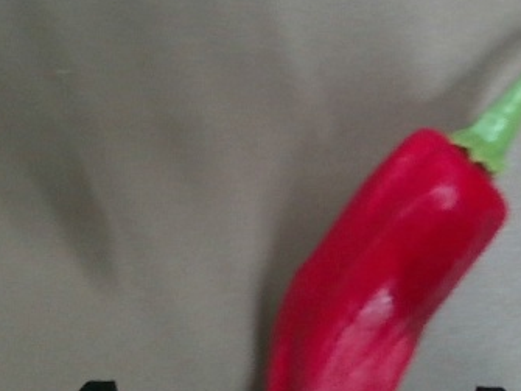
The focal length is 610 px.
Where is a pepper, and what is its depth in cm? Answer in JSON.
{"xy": [417, 223], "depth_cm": 15.8}
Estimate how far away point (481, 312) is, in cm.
19.6
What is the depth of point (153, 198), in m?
0.186
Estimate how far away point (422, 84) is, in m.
0.177
